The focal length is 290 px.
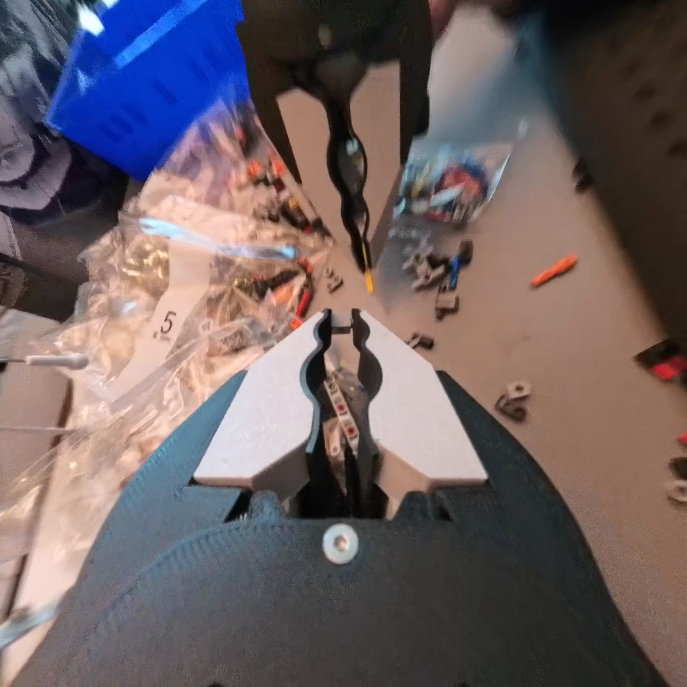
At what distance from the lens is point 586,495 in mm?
142

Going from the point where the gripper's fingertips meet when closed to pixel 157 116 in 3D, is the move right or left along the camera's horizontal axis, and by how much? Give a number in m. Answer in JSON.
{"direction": "left", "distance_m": 0.220}

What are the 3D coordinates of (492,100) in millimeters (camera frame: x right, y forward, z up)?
(119, 229, 194)

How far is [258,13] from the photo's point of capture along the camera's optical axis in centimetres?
13.0

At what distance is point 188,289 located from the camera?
25.7 cm

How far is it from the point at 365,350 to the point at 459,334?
107mm

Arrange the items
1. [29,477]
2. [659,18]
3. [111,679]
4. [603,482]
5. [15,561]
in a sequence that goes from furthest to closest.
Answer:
[29,477] → [15,561] → [659,18] → [603,482] → [111,679]

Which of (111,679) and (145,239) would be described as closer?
(111,679)

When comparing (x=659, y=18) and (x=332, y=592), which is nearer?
(x=332, y=592)

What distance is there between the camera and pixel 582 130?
0.181 metres

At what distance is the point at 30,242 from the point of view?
32.2 cm

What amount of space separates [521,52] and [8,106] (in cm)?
52.6

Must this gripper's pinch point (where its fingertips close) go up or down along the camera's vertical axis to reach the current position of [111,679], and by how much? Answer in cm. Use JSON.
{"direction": "down", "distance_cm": 5.8}

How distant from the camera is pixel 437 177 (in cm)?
22.2

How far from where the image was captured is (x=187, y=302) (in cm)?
25.1

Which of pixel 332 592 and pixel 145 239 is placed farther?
pixel 145 239

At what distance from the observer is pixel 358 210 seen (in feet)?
0.725

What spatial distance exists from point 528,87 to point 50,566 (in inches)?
21.83

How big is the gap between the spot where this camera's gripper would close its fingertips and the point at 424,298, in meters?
0.079

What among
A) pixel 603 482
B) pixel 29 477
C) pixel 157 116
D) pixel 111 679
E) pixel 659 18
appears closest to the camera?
pixel 111 679

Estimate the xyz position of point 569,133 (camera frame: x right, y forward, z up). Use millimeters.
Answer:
(153, 195, 142)

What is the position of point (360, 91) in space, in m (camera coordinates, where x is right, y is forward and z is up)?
(0.008, 0.140, 0.122)

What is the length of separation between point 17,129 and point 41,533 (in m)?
0.433

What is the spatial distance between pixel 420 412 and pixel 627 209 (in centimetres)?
18.0

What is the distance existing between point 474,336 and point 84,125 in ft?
1.591

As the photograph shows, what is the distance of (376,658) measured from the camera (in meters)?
0.038

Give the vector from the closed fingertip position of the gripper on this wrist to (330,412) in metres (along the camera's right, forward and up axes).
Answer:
(-0.009, 0.040, -0.061)
